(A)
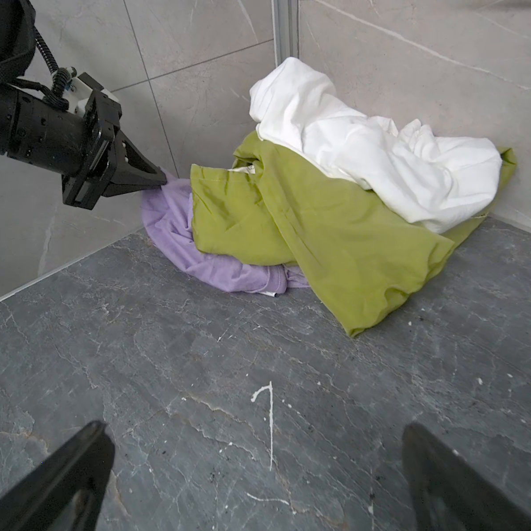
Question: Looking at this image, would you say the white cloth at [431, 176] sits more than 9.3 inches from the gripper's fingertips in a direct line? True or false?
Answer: true

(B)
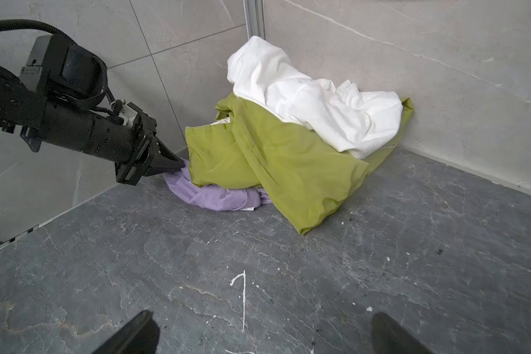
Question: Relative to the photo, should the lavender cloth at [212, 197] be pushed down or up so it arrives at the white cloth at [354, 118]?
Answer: up

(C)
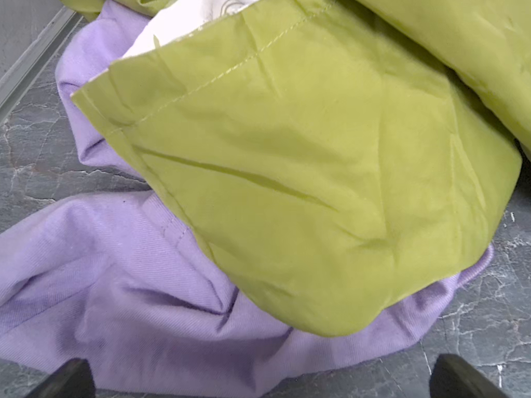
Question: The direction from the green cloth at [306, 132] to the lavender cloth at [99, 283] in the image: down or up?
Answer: down

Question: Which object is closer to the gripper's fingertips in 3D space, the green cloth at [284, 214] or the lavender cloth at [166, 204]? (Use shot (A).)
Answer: the green cloth

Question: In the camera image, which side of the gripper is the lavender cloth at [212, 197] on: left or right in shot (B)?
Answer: left

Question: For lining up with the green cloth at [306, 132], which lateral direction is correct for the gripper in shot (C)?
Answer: right

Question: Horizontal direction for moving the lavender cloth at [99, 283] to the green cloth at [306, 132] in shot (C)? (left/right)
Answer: right

